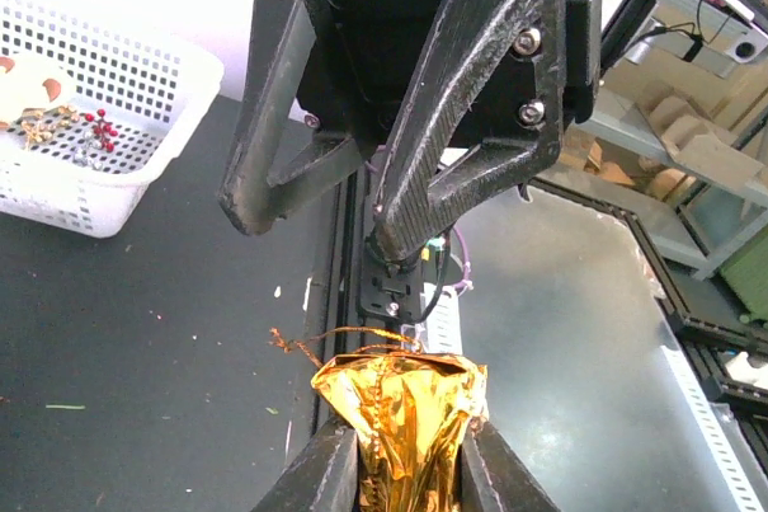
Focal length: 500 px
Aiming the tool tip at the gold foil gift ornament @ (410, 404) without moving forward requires 0 millimetres left and 7 millimetres up.
